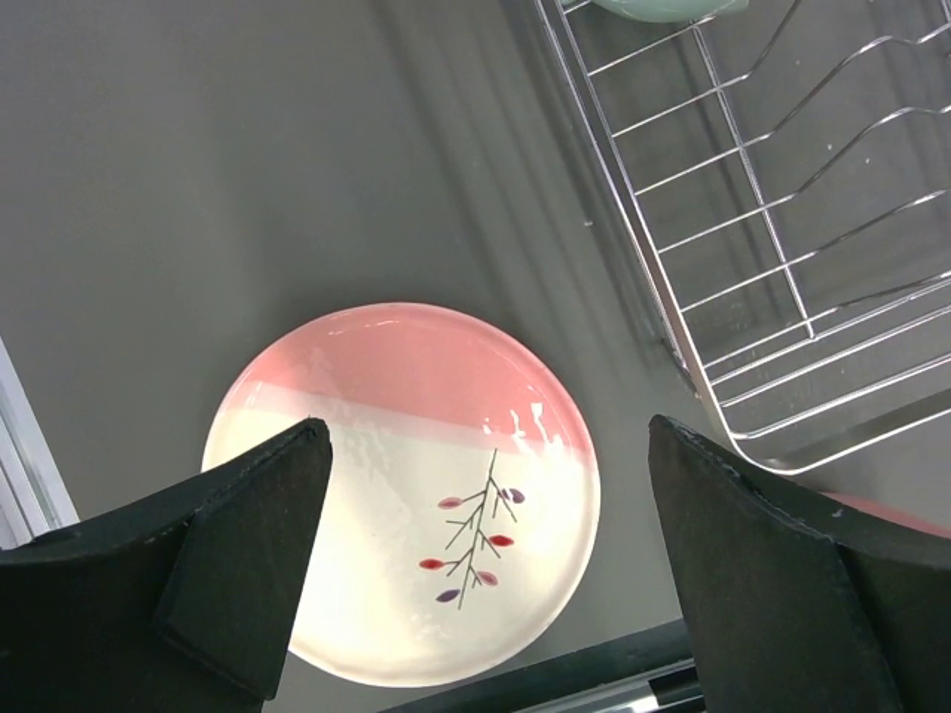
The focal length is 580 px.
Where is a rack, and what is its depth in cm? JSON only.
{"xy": [804, 300], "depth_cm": 30.3}
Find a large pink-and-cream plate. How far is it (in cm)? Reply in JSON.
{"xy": [456, 528], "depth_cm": 31.2}
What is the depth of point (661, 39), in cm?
28.7
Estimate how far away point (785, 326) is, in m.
0.304
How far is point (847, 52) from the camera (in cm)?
28.8
